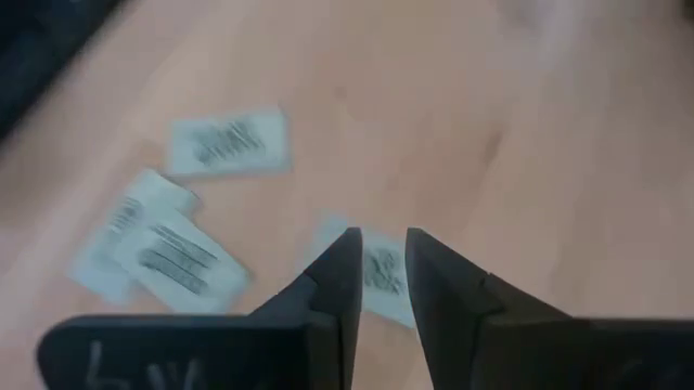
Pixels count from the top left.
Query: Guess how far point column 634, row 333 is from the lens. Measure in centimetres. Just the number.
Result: 3.4
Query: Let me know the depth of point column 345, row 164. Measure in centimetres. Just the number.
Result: 18.6
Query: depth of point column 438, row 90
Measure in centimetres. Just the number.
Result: 20.1
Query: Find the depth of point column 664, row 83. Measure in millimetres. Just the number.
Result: 208
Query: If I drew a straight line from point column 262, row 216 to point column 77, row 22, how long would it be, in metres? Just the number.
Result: 0.162
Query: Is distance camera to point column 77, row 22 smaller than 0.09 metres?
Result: No
